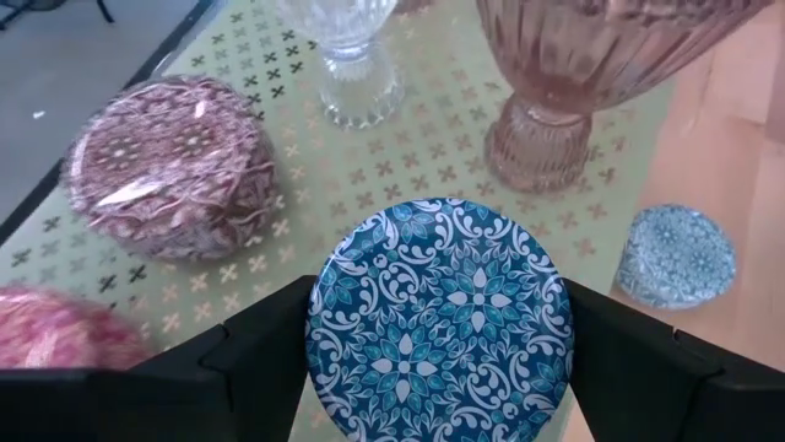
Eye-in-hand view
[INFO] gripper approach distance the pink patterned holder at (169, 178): 0.7 inches
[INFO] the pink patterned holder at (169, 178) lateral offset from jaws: 3.0 inches left
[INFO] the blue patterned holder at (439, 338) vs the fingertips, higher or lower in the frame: lower
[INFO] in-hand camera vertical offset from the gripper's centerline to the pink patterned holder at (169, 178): 1.1 inches up
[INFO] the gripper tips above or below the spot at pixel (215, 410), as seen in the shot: above
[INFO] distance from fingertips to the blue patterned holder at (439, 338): 1.0 inches
